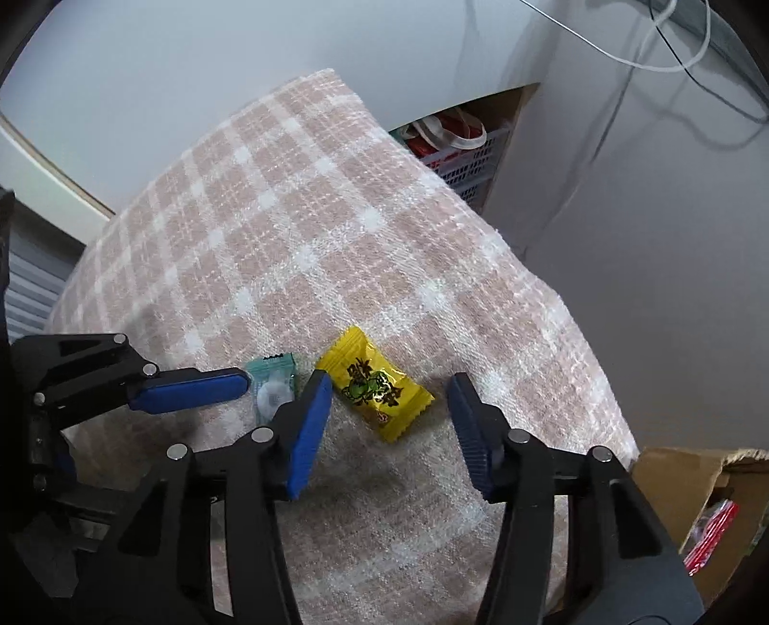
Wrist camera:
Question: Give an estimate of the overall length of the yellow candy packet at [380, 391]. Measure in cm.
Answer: 4.6 centimetres

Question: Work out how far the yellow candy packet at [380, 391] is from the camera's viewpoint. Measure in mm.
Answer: 117 millimetres

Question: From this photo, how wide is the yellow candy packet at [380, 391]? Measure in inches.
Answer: 0.9 inches

